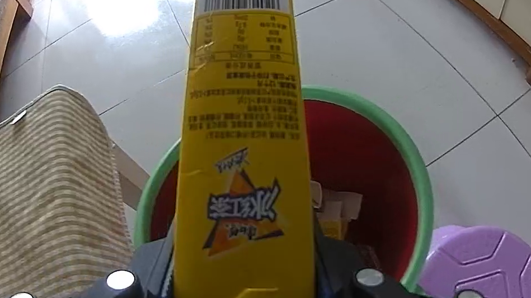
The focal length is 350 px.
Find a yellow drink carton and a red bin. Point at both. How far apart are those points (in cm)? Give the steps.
Yellow drink carton: at (245, 168), depth ≈ 9.3 cm
Red bin: at (366, 162), depth ≈ 32.8 cm
Offset in the image plane ≈ 12.3 cm
Depth offset = 32.8 − 9.3 = 23.5 cm
Straight-line distance = √(offset in the image plane² + depth offset²) = √(12.3² + 23.5²) = 26.5 cm
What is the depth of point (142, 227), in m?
0.274
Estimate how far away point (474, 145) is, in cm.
66.4
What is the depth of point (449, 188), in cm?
63.6
